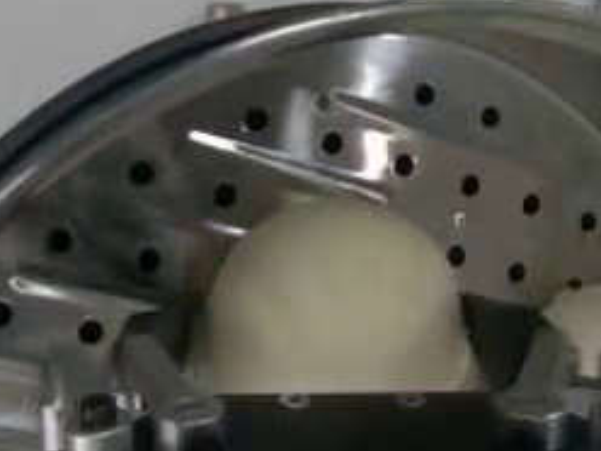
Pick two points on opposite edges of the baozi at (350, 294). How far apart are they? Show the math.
True size: about 7.4 cm
Edges: (208, 298), (458, 292)
Size in the image = sqrt((458 - 208)^2 + (298 - 292)^2) = 250 px
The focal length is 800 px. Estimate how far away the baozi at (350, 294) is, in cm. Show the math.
Distance = focal length * true size / size in the image = 800 * 7.4 / 250 = 23.7 cm
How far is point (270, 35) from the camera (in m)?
0.175
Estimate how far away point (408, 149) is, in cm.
24.7
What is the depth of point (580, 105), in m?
0.258
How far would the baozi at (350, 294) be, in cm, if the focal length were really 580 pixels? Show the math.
Distance = focal length * true size / size in the image = 580 * 7.4 / 250 = 17.2 cm
